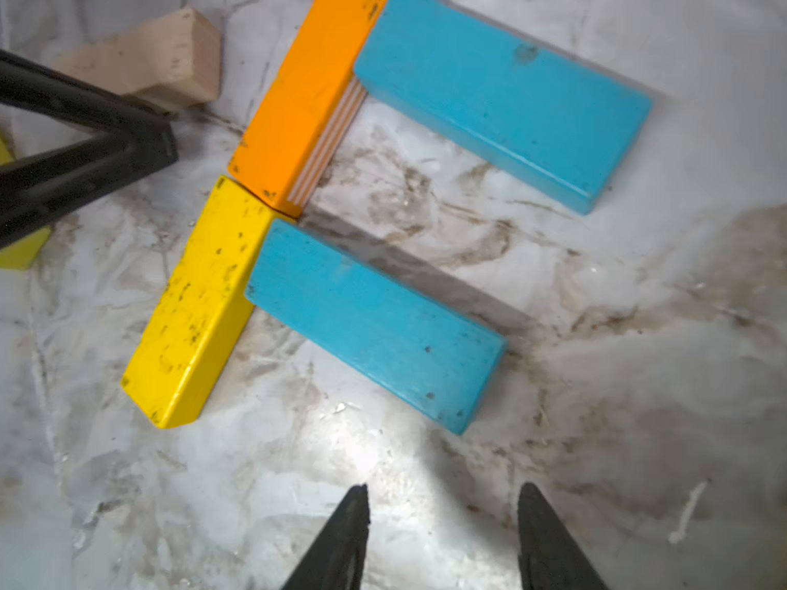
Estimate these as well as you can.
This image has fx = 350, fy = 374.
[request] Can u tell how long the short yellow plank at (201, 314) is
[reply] 89 millimeters
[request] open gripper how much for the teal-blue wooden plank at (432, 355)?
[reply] 29 millimeters
